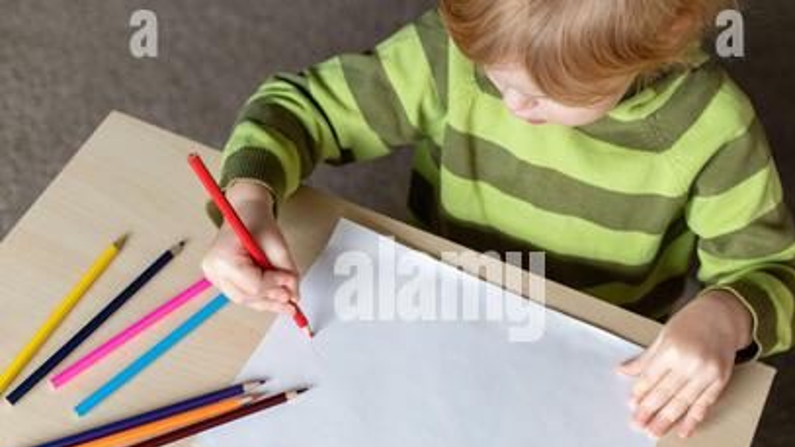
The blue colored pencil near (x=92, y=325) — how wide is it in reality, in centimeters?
0.8 cm

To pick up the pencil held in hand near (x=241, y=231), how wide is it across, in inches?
0.3 in

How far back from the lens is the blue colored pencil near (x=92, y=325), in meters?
1.022 m

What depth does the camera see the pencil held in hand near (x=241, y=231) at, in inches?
38.8 in

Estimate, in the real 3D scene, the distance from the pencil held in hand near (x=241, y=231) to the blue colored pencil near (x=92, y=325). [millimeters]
127 mm

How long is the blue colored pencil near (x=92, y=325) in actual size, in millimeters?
157 mm

